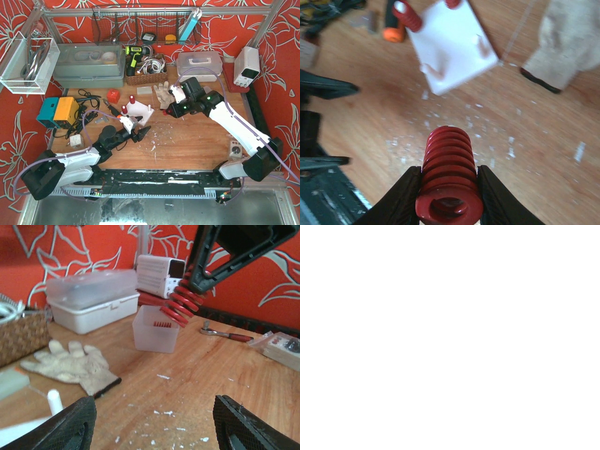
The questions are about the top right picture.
What's the camera depth reading for the large spring at x=449, y=162? I need it in millimeters. -> The depth is 88 millimeters.
How much further from the camera does the white base plate at x=451, y=44 appear to be than the surface at x=585, y=172? I need it in millimeters. -> Roughly 72 millimeters farther from the camera.
What's the camera's distance to the surface at x=530, y=194? I need it in millimeters. -> It's roughly 261 millimeters from the lens.
which one closer to camera, the worktop at x=534, y=140 or the surface at x=414, y=161? -> The worktop at x=534, y=140 sits closer.
Need the closer of the surface at x=457, y=155 and the surface at x=386, y=79 to the camera. -> The surface at x=457, y=155 is the nearer one.
Could you work out the distance between the large spring at x=449, y=162 and the surface at x=414, y=161? I need it in millimeters. -> 252 millimeters or so.
What's the distance to the surface at x=385, y=110 from the camera position? I need it in millimeters. -> About 359 millimeters.
Work out how far the surface at x=349, y=51 is from the camera's viewpoint. I need it in millimeters. -> 412 millimeters from the camera.
